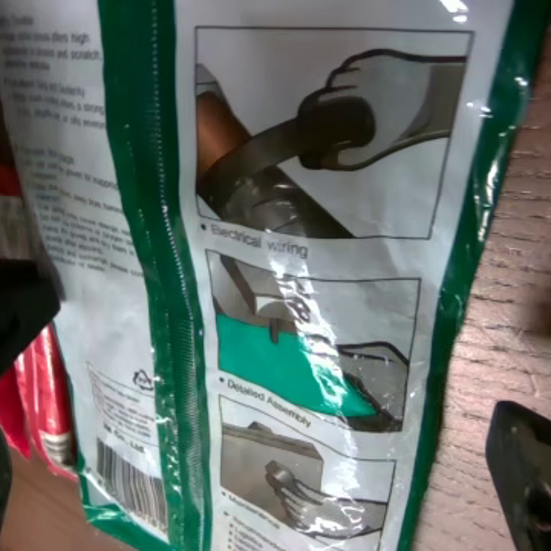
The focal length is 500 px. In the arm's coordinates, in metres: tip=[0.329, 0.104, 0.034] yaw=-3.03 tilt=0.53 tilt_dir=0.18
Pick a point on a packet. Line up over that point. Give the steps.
Packet: at (290, 161)
Where the gripper would land: (318, 348)
Offset right in the picture ≈ -0.010 m
Offset up in the picture ≈ 0.046 m
Picture right, in the arm's axes = (cos(yaw), sin(yaw)) = (cos(-3.03), sin(-3.03)) = (-0.994, -0.111)
Picture up, in the arm's axes = (-sin(yaw), cos(yaw)) = (0.111, -0.994)
Move = offset right × picture right + offset up × picture up = -0.010 × (-0.994, -0.111) + 0.046 × (0.111, -0.994) = (0.015, -0.045) m
New position = tip + move = (0.329, 0.104) + (0.015, -0.045) = (0.344, 0.059) m
Distance to move = √(0.015² + (-0.045)²) = 0.047 m
Already lined up (within 0.02 m)? 0.047 ≥ 0.02, so no
